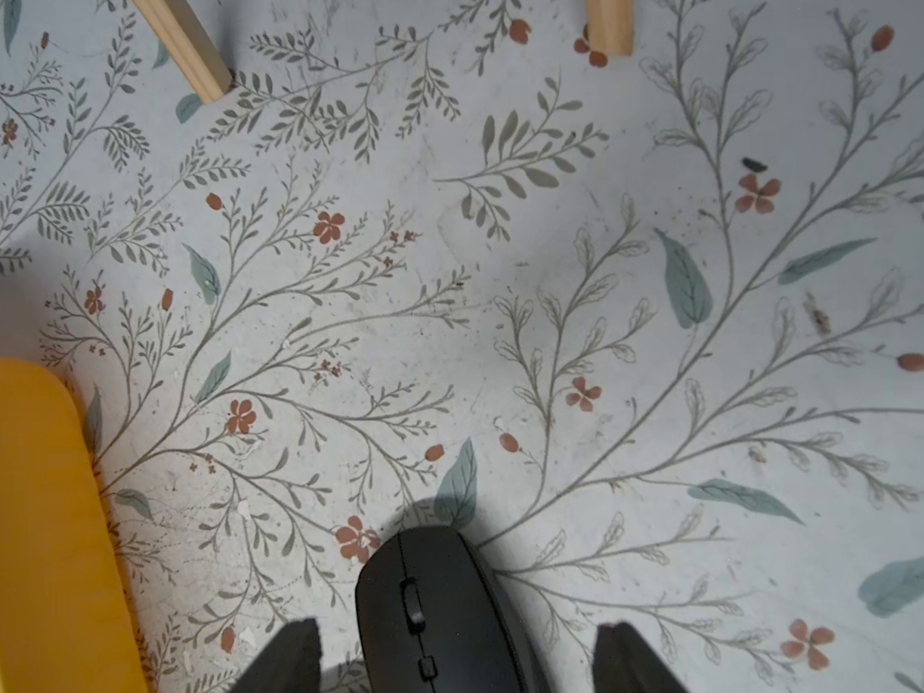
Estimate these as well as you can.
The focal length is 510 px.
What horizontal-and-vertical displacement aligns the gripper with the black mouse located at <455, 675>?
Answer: 0.3 centimeters to the left, 8.6 centimeters down
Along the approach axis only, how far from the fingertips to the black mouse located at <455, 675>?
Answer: 5.2 centimeters
